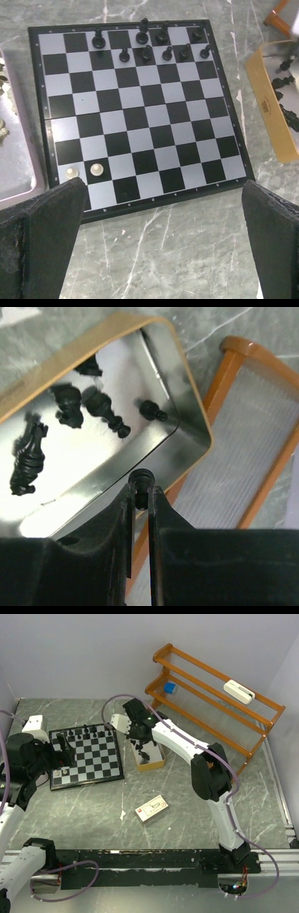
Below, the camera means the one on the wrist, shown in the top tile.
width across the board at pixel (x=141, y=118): 27.8 cm
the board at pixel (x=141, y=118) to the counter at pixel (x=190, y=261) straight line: 21.1 cm
